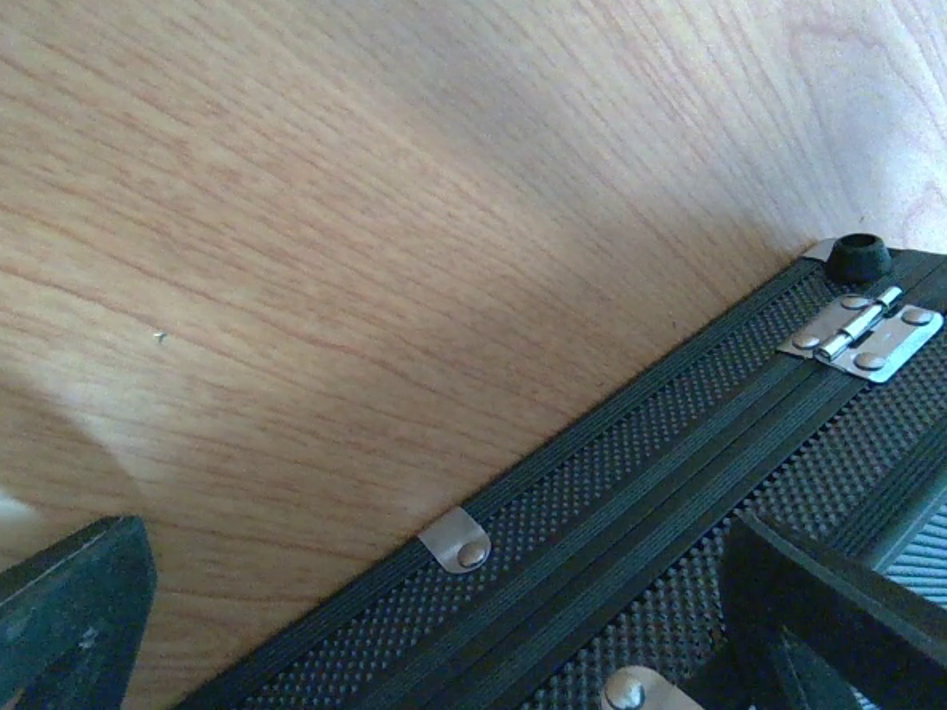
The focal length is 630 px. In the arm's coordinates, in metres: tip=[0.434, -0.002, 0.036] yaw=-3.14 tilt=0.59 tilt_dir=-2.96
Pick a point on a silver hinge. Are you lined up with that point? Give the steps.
Silver hinge: pixel (867, 338)
Spot straight below the gripper: (349, 469)
Offset right in the image ≈ 0.119 m
Offset up in the image ≈ 0.014 m
Image right, in the arm's axes = (cos(yaw), sin(yaw)) = (cos(-3.14), sin(-3.14)) = (-1.000, -0.002)
Image up, in the arm's axes = (-sin(yaw), cos(yaw)) = (0.002, -1.000)
Move = offset right × image right + offset up × image up = 0.119 × (-1.000, -0.002) + 0.014 × (0.002, -1.000) = (-0.119, -0.014) m
New position = tip + move = (0.434, -0.002) + (-0.119, -0.014) = (0.315, -0.016) m
Distance to move = √((-0.119)² + (-0.014)²) = 0.120 m
Lined up (within 0.02 m)? 0.120 ≥ 0.02, so no
